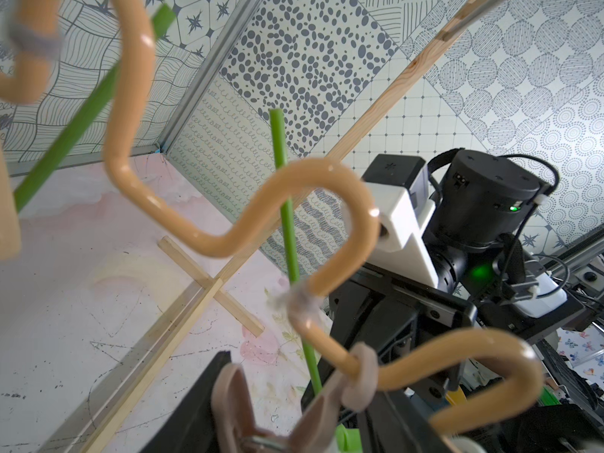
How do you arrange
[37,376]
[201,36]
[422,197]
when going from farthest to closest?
[201,36]
[37,376]
[422,197]

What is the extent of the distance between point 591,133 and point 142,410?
100.9 cm

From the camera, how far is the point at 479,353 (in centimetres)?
6.9

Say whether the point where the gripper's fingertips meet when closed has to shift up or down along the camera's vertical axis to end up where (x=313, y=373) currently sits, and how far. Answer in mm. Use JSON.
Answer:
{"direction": "down", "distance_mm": 24}

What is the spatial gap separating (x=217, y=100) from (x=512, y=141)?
768 millimetres

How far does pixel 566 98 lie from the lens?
582mm

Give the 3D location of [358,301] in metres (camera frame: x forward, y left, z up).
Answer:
(0.176, -0.038, -0.047)

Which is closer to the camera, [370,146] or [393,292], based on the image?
[393,292]

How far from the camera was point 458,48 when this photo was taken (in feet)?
1.898

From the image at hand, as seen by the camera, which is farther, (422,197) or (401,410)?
(422,197)

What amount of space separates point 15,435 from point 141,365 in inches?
4.90

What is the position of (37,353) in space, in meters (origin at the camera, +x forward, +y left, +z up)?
(0.288, 0.307, -0.138)

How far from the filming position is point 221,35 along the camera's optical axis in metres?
0.626

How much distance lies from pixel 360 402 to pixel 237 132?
74.7 centimetres

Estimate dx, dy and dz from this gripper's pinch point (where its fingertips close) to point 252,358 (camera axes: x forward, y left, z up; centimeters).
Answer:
(40.5, 9.6, -19.4)

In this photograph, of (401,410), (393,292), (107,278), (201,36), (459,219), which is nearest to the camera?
(401,410)

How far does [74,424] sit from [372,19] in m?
0.837

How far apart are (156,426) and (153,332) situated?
11.8 cm

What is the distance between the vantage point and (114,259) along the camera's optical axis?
1.383 ft

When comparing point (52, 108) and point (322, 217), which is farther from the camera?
point (322, 217)

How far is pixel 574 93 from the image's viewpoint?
57.7 cm

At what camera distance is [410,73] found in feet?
1.130

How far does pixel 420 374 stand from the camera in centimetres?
8.0

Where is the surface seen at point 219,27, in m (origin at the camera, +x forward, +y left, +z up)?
(0.604, 0.203, 0.456)

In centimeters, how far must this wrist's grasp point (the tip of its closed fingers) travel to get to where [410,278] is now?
11.9

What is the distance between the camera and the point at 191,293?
0.494 metres

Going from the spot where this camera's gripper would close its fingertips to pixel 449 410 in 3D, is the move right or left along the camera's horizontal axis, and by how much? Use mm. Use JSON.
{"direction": "right", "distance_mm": 47}
